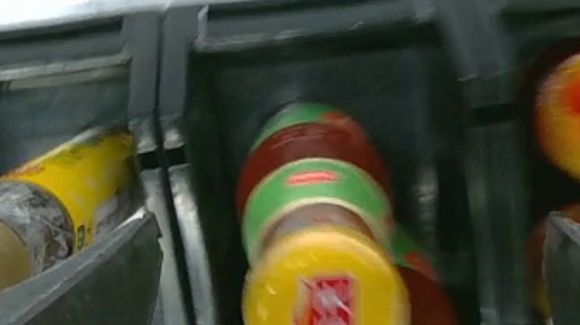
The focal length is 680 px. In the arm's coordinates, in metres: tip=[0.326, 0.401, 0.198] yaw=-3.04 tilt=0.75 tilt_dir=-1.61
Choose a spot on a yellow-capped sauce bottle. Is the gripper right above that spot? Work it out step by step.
Yellow-capped sauce bottle: pixel (55, 203)
Going straight down, the gripper lands at: (351, 238)
Error right in the image ≈ -0.085 m
Error up in the image ≈ -0.005 m, after correcting for the viewing angle (in raw pixels, the point is above the landing spot)
Image right, in the arm's axes = (cos(yaw), sin(yaw)) = (cos(-3.04), sin(-3.04)) = (-0.995, -0.101)
Image up, in the arm's axes = (-sin(yaw), cos(yaw)) = (0.101, -0.995)
Move = error right × image right + error up × image up = -0.085 × (-0.995, -0.101) + (-0.005) × (0.101, -0.995) = (0.084, 0.014) m
New position = tip + move = (0.326, 0.401) + (0.084, 0.014) = (0.410, 0.415) m
Length of the move = √(0.084² + 0.014²) = 0.085 m
Lined up (within 0.02 m)? 0.085 ≥ 0.02, so no
